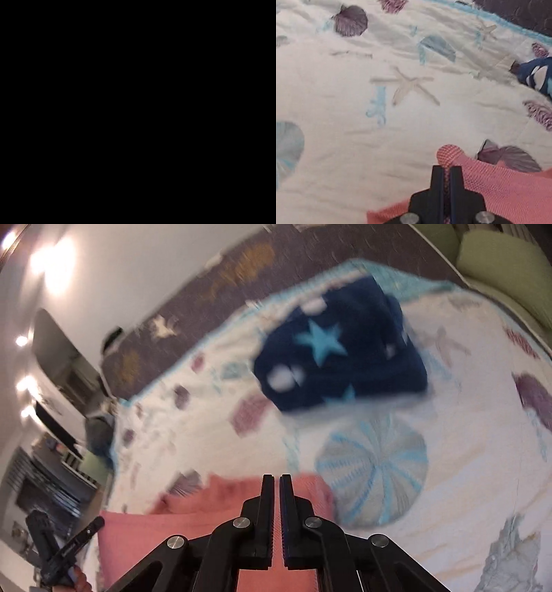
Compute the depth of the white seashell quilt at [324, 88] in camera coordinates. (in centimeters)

The depth is 32.2 cm.

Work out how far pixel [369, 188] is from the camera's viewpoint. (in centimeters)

Close to 20.8 cm.

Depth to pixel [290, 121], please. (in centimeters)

About 26.9 cm from the camera.

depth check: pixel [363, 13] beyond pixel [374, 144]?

Yes

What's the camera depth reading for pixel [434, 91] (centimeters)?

Roughly 35.6 cm.

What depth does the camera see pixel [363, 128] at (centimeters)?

Around 26.6 cm.

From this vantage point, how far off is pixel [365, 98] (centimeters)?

That's 30.9 cm.

